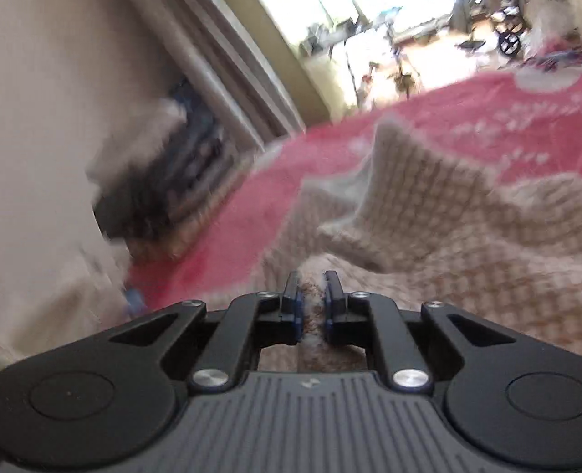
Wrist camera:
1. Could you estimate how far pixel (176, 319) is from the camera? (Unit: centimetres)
roughly 8.3 cm
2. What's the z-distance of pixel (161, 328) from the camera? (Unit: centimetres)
roughly 8.1 cm
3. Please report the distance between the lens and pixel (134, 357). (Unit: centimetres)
roughly 6.6 cm
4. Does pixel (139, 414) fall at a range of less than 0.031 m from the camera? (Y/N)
N
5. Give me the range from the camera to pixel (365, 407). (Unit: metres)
roughly 0.054 m
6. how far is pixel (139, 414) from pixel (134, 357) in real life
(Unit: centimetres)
roughly 1.8 cm
